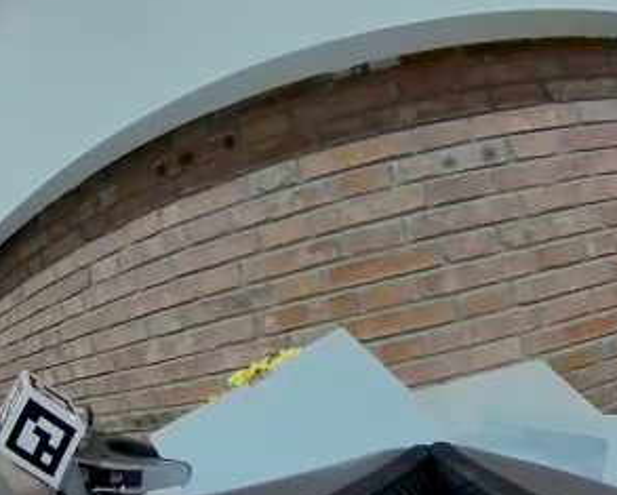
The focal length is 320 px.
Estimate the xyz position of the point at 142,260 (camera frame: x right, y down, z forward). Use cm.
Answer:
(-41.0, 2.3, 81.4)

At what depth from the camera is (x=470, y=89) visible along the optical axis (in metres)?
0.566

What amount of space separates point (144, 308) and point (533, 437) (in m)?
0.864

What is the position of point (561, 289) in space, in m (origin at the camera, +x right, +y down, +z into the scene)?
(0.493, 0.074, 0.494)

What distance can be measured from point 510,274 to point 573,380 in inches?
11.30

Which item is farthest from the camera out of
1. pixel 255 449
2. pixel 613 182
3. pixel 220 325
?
pixel 220 325

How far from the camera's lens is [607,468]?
18.0 cm

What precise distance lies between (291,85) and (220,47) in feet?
0.547

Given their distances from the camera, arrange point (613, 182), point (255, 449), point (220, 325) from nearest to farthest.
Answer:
point (255, 449) → point (613, 182) → point (220, 325)

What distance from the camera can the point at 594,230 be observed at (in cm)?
47.1

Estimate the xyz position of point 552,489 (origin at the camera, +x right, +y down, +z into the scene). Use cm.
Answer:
(5.6, 6.1, 4.9)

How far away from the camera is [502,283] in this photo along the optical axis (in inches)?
21.17

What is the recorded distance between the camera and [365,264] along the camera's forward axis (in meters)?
0.630

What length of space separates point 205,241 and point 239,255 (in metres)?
0.091

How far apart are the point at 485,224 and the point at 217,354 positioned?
64.8 cm

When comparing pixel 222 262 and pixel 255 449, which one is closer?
pixel 255 449

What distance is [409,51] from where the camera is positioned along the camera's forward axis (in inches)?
22.03

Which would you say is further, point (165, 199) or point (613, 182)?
point (165, 199)

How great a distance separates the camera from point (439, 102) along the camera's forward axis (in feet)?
1.928

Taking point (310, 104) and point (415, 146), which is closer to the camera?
point (415, 146)

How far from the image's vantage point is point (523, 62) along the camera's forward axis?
52.9 centimetres

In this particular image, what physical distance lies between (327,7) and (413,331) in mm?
630

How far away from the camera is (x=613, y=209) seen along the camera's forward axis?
457 mm
